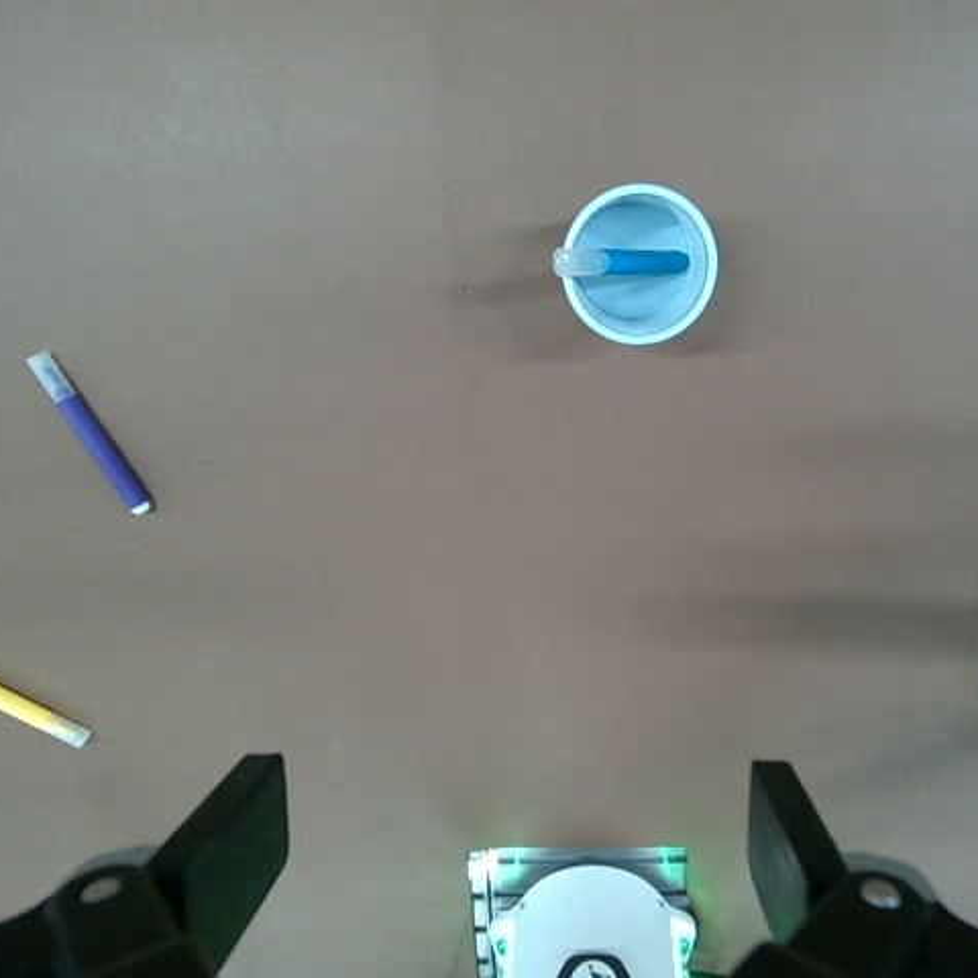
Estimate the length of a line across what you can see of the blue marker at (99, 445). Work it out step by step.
True size ≈ 13.4 cm
Edges: (37, 355), (146, 512)
Size in pixels = √((146 − 37)² + (512 − 355)²) = 191 px
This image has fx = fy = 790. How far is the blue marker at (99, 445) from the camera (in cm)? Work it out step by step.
Distance = focal length × true size ÷ size in pixels = 790 × 13.4 ÷ 191 = 55.4 cm
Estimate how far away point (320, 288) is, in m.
0.553
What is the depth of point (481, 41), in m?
0.505
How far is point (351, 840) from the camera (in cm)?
70.0
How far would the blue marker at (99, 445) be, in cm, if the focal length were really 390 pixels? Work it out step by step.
Distance = focal length × true size ÷ size in pixels = 390 × 13.4 ÷ 191 = 27.4 cm
